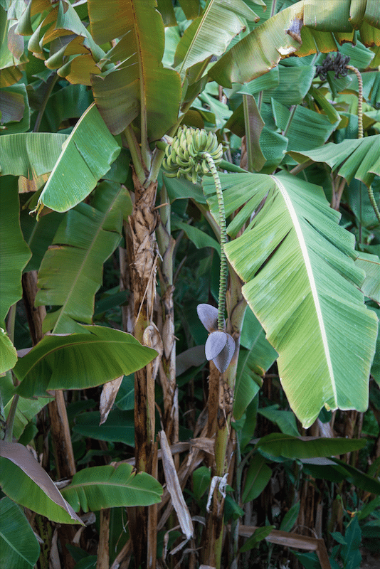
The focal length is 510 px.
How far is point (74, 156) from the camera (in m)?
2.27
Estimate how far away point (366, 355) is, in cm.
168.0
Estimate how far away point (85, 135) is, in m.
2.35
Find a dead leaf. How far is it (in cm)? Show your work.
Pixel: (176, 488)
Edges: (160, 431), (188, 538)
Size in pixels = √((188 − 160)² + (538 − 431)²) = 111 px
Physical size ≈ 57.5 cm
Distance from the camera = focal length × physical size / size in pixels = 510 × 57.5 / 111 = 264.2 cm
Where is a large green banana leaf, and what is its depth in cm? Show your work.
Pixel: (80, 258)
Edges: (50, 329), (113, 183)
Size in pixels = √((113 − 50)² + (329 − 183)²) = 159 px
Physical size ≈ 89.2 cm
Distance from the camera = focal length × physical size / size in pixels = 510 × 89.2 / 159 = 286.1 cm
